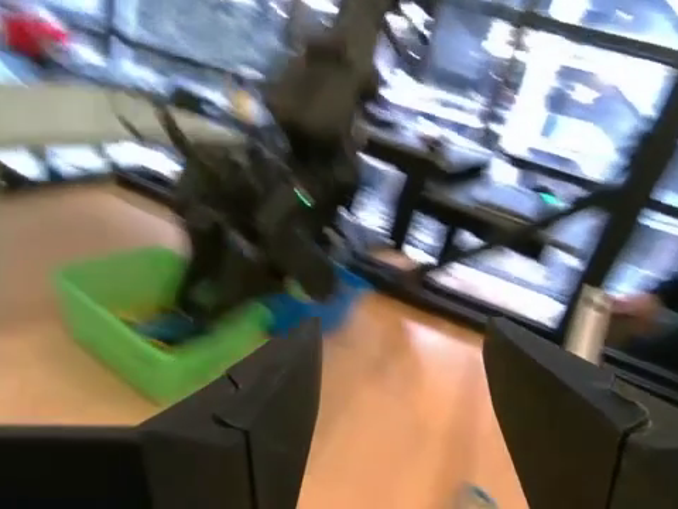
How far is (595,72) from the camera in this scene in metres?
2.730

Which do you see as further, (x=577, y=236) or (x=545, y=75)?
(x=545, y=75)

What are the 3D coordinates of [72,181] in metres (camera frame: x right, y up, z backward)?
(-0.409, 0.112, -0.719)

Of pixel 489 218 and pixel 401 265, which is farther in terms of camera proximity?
pixel 489 218

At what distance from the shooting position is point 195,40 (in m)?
3.467

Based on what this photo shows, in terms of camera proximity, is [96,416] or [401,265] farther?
[401,265]

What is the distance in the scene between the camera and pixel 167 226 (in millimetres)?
672

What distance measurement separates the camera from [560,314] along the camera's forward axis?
565 millimetres

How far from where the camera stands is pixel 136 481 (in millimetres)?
37

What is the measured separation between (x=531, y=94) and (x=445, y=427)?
2.911m

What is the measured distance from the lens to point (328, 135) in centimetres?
34.1

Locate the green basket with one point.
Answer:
(136, 318)

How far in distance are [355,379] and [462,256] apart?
9.34 inches

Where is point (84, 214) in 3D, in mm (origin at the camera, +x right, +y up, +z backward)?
(-347, 55, -636)

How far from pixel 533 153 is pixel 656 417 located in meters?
3.167

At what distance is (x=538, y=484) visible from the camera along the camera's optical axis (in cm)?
7.8

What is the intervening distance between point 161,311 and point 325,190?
21.6cm

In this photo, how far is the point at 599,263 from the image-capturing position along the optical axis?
0.522 m
